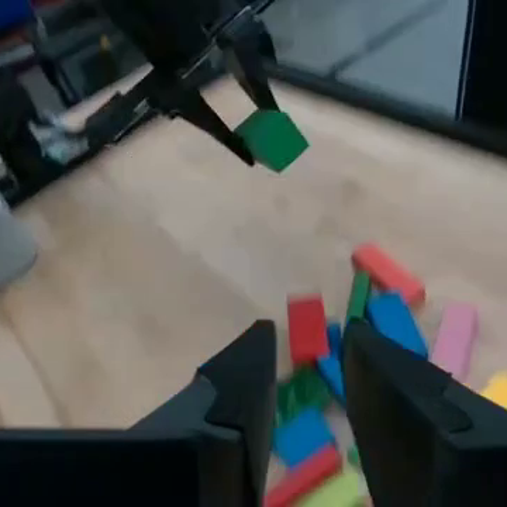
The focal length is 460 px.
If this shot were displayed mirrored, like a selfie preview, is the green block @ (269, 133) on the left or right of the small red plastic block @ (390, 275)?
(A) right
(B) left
A
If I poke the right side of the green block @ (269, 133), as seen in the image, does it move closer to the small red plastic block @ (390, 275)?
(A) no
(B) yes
A
